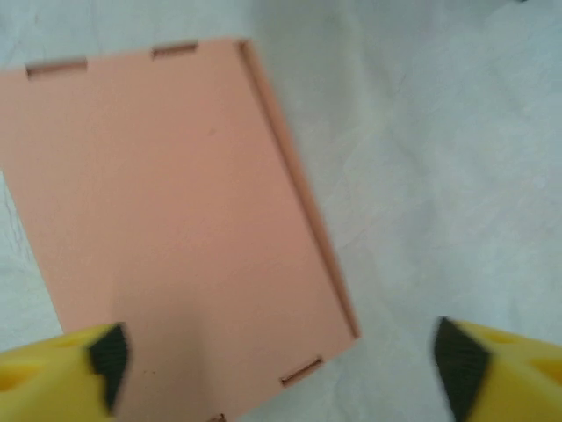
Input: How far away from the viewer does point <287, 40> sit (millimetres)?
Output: Approximately 218 millimetres.
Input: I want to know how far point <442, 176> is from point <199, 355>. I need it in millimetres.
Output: Straight line: 205 millimetres.
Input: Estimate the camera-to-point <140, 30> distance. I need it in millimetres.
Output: About 184 millimetres from the camera.
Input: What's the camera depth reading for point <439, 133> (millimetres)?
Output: Roughly 254 millimetres from the viewpoint.
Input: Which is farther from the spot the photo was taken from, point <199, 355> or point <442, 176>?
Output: The more distant is point <442, 176>.
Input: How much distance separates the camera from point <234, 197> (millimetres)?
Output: Somewhere near 144 millimetres.
